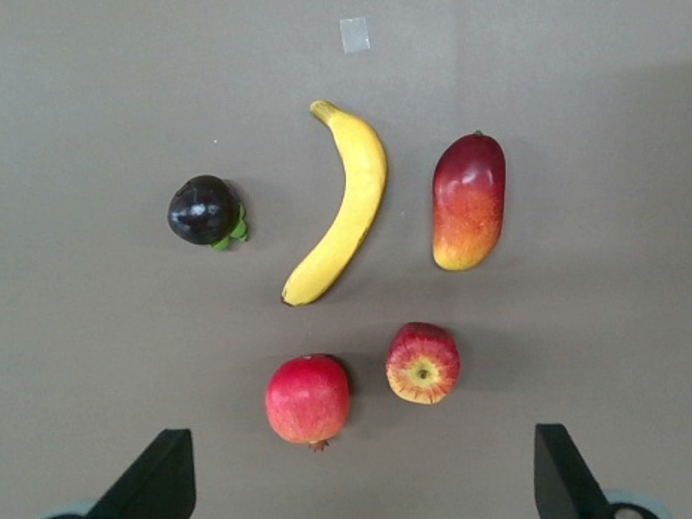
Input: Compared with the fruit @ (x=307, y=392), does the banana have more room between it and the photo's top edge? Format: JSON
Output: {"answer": "no"}
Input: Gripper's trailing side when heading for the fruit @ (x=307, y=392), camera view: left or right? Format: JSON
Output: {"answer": "right"}
